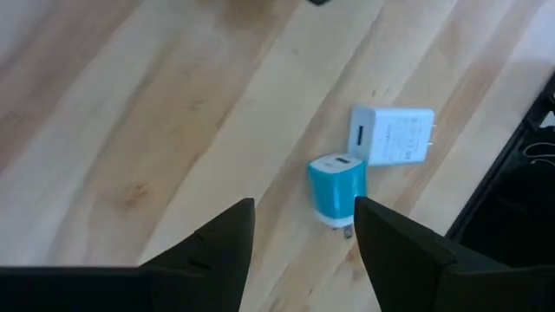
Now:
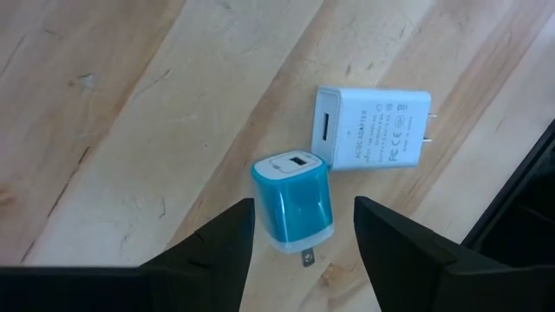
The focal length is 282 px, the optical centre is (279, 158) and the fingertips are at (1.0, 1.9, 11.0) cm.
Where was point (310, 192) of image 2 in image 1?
[352, 182]
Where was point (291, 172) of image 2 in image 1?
[340, 168]
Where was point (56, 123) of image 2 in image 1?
[179, 136]
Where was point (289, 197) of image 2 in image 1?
[340, 185]
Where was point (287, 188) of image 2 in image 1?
[336, 179]
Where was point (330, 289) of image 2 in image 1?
[355, 263]
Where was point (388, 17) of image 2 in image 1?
[400, 55]
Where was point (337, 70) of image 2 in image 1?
[366, 94]
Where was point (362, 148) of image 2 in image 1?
[387, 150]
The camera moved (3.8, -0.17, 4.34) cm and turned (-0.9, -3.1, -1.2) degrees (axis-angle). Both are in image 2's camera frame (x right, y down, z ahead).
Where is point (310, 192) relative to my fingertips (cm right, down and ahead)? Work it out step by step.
Same point in image 1: (352, 182)
Lens distortion: small
Without the rotation = (352, 182) rotated by (0.9, 3.1, 1.2) degrees = (368, 180)
Parallax in x = 368 - 310 = 58 px
Pixels from centre = 368 - 279 = 89 px
Depth = (focal length · move right - pixels from centre · move ahead) / parallax = (282 · 3.8 - 89 · 4.34) / 58 = (1071.6 - 386.26) / 58 = 685.34 / 58 = 11.8 cm
Right of the camera = (x - centre x) · depth / focal length = (310 - 279) · 11.8 / 282 = 1.3 cm
Down from the camera = (y - centre y) · depth / focal length = (192 - 158) · 11.8 / 282 = 1.4 cm
From the fingertips = (right, down, depth) - fingertips = (1.3, 1.4, 11.8) - (1.0, 1.9, 11.0) = (0.3, -0.5, 0.8) cm
Would closing now pinch that exact spot? maybe
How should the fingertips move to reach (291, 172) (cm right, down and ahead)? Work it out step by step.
Same point in image 1: (340, 168)
Lens distortion: small
Without the rotation = (340, 168) rotated by (0.9, 3.1, 1.2) degrees = (356, 165)
Parallax in x = 356 - 291 = 65 px
Pixels from centre = 356 - 279 = 77 px
Depth = (focal length · move right - pixels from centre · move ahead) / parallax = (282 · 3.8 - 77 · 4.34) / 65 = (1071.6 - 334.18) / 65 = 737.42 / 65 = 11.3 cm
Right of the camera = (x - centre x) · depth / focal length = (291 - 279) · 11.3 / 282 = 0.5 cm
Down from the camera = (y - centre y) · depth / focal length = (172 - 158) · 11.3 / 282 = 0.6 cm
From the fingertips = (right, down, depth) - fingertips = (0.5, 0.6, 11.3) - (1.0, 1.9, 11.0) = (-0.5, -1.3, 0.3) cm
Would closing now pinch that exact spot? maybe
